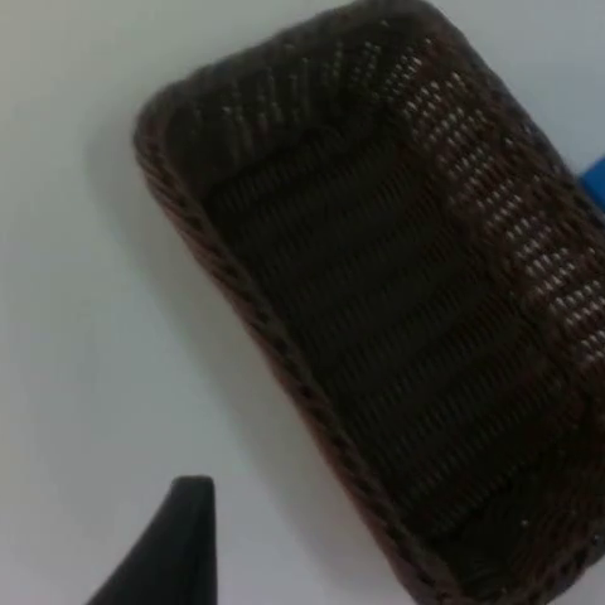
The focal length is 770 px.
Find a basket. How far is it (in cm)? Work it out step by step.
Pixel: (247, 316)
Edge pixels: (272, 37), (603, 554)
Apparent size = sqrt((603 - 272)^2 + (554 - 37)^2) = 614 px
Actual size: about 30.0 cm
Depth = focal length * actual size / apparent size = 770 * 30.0 / 614 = 37.6 cm
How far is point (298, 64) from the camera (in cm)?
42.1
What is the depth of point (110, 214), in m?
0.43
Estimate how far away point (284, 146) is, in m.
0.46
